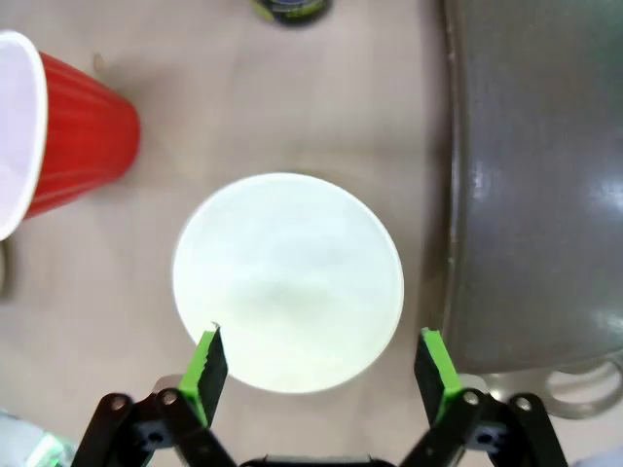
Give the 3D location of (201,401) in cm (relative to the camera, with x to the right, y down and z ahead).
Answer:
(-3.5, 4.9, 9.7)

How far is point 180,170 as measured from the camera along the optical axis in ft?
0.679

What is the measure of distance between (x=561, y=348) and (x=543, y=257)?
7.8 centimetres

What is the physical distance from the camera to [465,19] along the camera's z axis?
6.77 inches

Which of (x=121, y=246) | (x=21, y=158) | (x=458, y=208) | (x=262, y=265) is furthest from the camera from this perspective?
(x=121, y=246)

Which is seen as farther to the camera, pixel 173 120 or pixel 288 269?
pixel 173 120

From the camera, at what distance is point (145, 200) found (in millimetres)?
212

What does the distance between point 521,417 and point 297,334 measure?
12.1cm

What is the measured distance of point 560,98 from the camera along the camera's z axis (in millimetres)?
176

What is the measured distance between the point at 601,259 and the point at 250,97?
0.859ft

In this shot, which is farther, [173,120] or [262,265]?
[173,120]

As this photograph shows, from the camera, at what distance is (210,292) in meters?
0.173

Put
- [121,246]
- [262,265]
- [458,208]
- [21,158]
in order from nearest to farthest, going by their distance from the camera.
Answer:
[21,158] → [262,265] → [458,208] → [121,246]

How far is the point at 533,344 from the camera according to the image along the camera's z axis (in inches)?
8.31

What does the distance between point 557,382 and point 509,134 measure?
191 millimetres

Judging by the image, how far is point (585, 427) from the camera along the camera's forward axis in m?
0.228

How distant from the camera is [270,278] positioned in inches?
6.90

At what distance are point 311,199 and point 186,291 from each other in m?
0.079

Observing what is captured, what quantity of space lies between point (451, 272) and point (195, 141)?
0.176 metres

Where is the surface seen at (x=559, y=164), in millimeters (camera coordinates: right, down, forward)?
(155, -49, 186)

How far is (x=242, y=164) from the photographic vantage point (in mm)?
204

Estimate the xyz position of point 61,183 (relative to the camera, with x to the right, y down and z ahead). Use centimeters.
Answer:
(-11.6, -2.6, 13.0)

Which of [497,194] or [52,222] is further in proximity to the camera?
[52,222]
